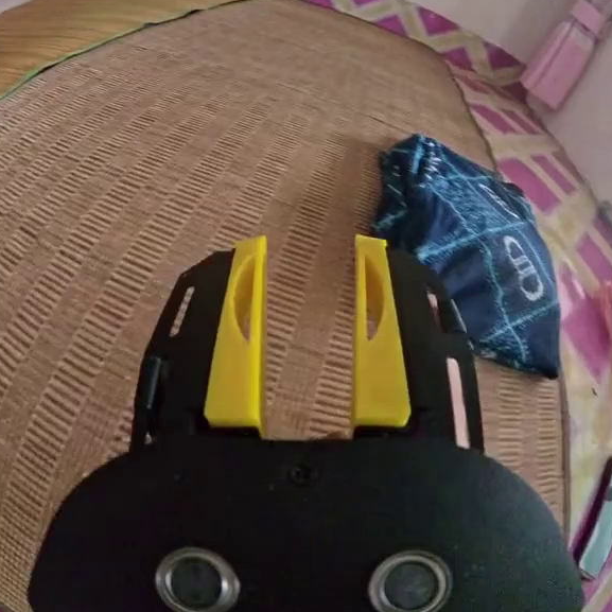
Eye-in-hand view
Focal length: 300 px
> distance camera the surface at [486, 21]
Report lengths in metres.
It's 1.117 m away.
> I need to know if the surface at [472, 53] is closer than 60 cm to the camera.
no
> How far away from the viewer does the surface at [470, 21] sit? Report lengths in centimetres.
Depth: 114.8 cm.
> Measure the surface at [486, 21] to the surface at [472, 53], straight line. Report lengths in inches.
Straight line: 10.1 in.
